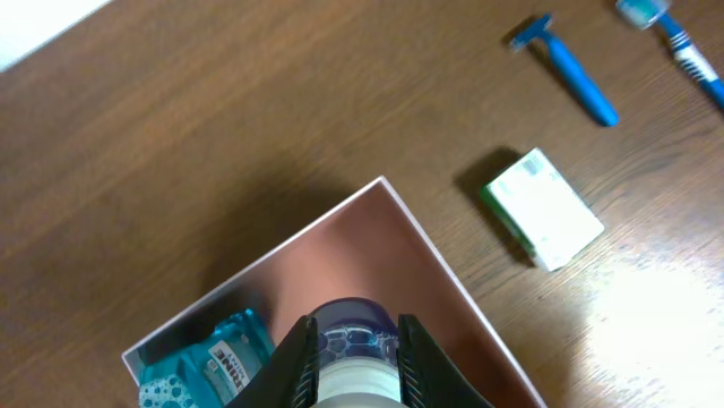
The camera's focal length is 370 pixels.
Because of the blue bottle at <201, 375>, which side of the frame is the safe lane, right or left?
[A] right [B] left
[A]
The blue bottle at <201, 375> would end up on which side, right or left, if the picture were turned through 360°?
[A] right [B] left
[B]
